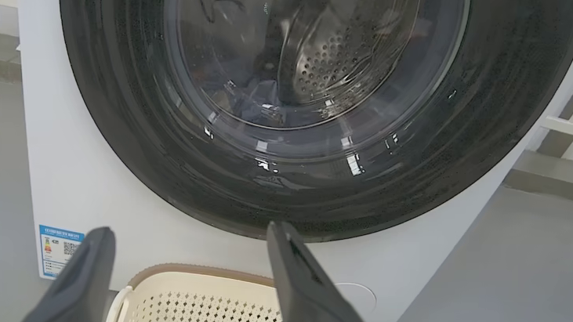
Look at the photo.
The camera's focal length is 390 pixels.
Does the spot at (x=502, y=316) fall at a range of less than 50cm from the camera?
nope
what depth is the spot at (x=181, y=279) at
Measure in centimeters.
49.4cm
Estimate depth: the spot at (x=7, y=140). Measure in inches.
30.8in
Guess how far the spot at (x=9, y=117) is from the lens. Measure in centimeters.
86.0cm
